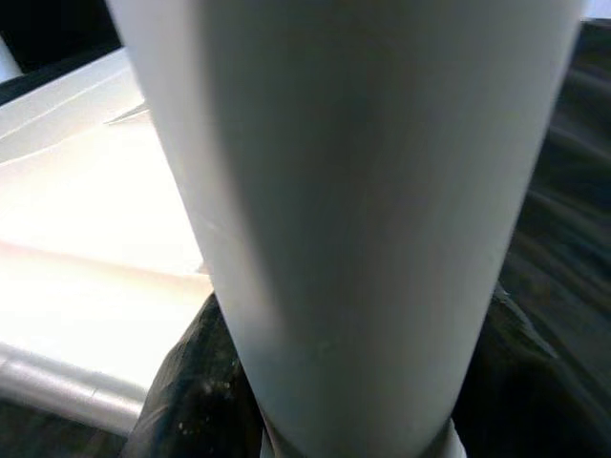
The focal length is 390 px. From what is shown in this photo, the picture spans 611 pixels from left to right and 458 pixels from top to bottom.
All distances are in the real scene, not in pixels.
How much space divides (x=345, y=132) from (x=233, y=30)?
15mm

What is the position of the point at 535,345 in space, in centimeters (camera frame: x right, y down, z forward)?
(3.5, 1.9, 5.9)

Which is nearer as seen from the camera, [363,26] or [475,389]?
[363,26]

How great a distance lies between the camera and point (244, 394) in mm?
62

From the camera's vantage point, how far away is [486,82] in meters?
0.04

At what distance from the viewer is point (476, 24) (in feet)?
0.13

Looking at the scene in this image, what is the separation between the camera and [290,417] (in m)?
0.06

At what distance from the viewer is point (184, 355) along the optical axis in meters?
0.06

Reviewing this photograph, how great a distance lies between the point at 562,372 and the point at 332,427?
35mm

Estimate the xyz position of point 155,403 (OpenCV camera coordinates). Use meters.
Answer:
(-0.022, 0.027, 0.057)

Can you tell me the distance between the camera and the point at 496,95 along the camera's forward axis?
0.04m

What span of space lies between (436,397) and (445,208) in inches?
1.20

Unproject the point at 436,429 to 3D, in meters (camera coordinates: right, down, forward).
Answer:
(0.022, 0.034, 0.064)

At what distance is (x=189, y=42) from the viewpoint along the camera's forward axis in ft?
0.14

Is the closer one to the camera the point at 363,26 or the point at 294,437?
the point at 363,26

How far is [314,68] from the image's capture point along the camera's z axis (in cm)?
3.9

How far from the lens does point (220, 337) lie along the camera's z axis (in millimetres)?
63

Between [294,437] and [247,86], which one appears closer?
[247,86]
